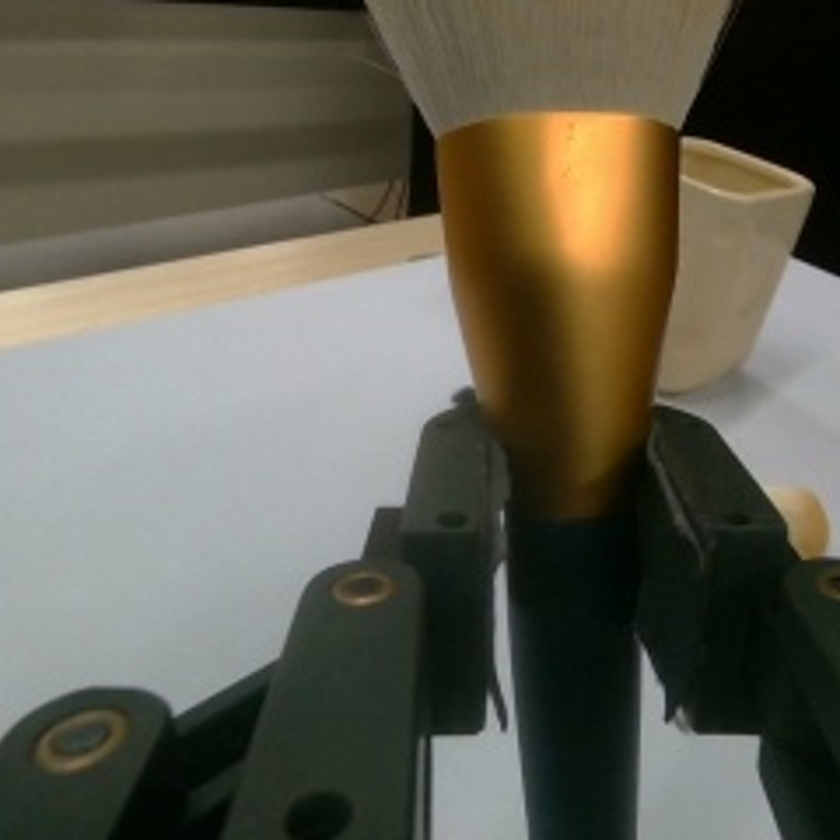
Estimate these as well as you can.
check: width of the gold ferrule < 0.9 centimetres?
No
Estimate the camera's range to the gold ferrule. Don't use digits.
Seven centimetres
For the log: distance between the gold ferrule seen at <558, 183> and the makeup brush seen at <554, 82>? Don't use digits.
One centimetre
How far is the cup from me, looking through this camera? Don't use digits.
Thirty-two centimetres
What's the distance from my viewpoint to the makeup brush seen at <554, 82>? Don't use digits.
Seven centimetres
